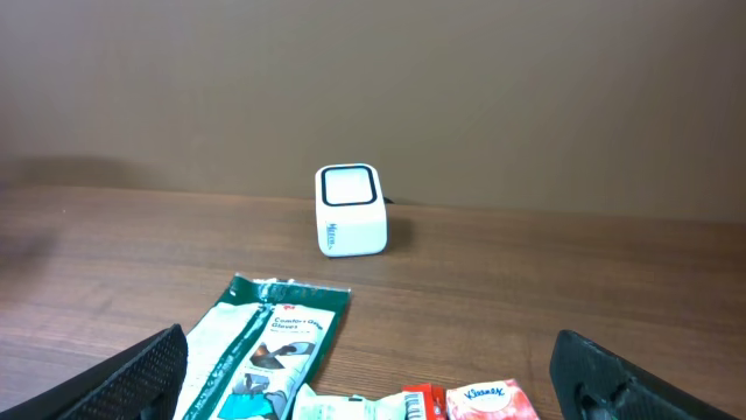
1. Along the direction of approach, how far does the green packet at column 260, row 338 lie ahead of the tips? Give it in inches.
7.5 in
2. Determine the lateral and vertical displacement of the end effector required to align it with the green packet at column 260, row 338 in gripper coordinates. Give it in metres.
0.100 m to the left, then 0.178 m down
